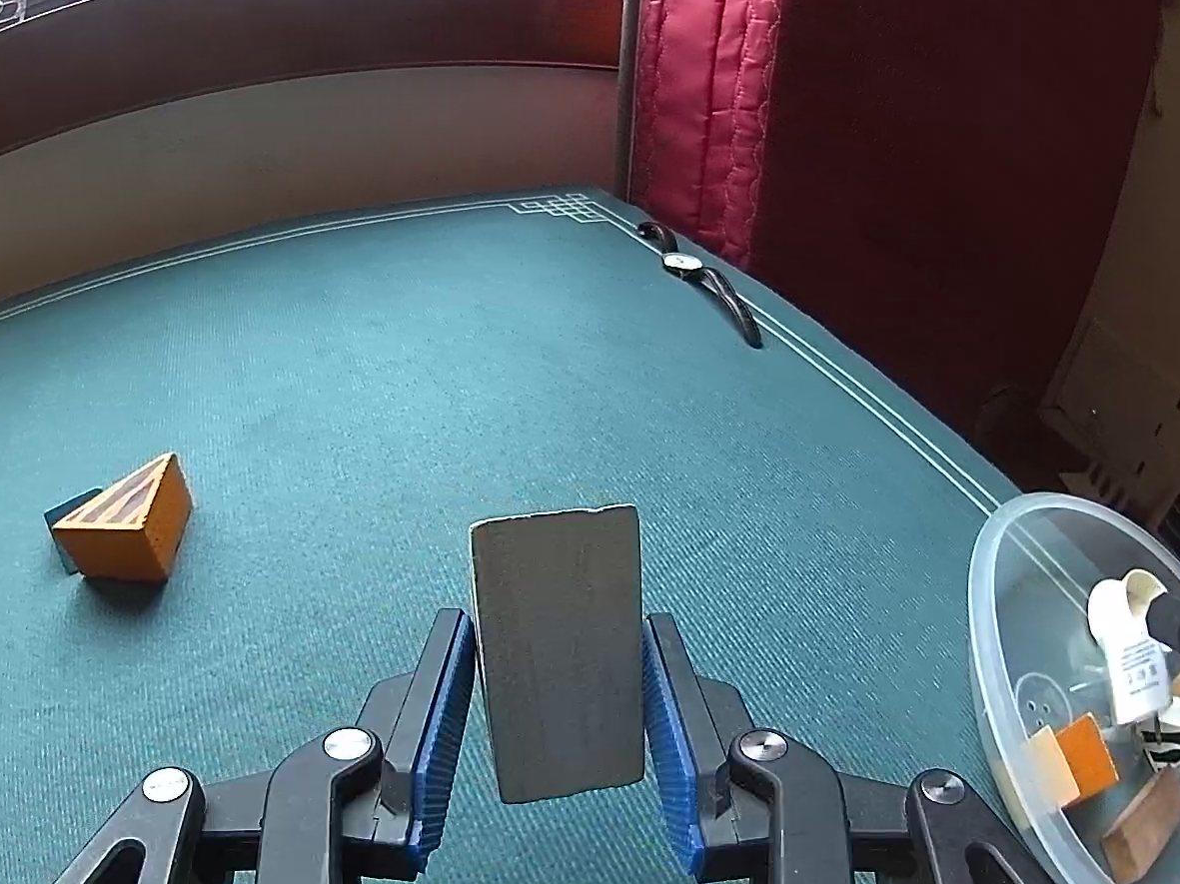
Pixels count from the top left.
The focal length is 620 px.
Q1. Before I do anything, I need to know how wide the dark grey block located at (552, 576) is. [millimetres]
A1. Roughly 28 mm

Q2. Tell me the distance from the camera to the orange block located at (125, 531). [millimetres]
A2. Roughly 176 mm

